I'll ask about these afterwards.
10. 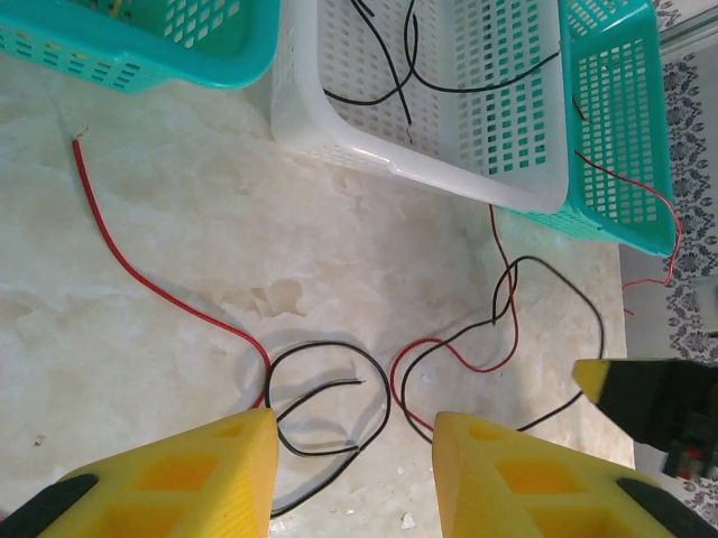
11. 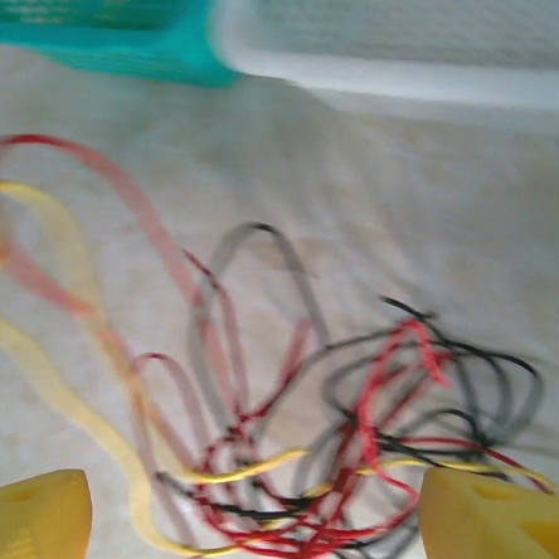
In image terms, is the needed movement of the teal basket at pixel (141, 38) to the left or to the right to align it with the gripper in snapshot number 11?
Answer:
Right
